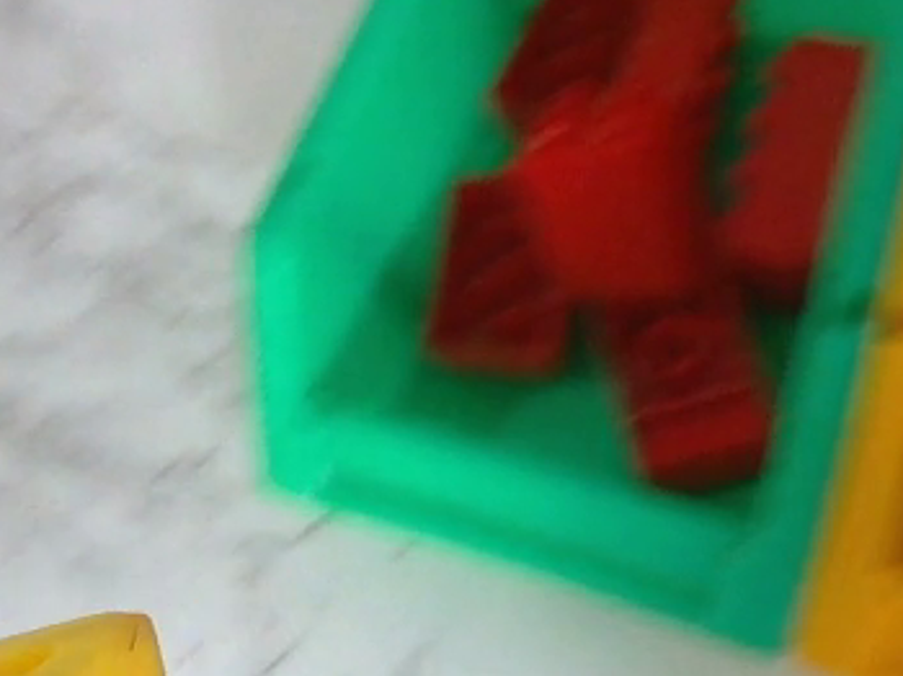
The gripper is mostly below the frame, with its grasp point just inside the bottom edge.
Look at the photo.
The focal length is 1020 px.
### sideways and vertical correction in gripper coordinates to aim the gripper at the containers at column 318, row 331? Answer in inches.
Left: 2.0 inches, down: 1.2 inches.

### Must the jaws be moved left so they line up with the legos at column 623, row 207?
No.

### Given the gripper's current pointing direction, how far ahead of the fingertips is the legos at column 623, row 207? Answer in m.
0.142 meters.

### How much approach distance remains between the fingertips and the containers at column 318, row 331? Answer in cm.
12.5 centimeters.

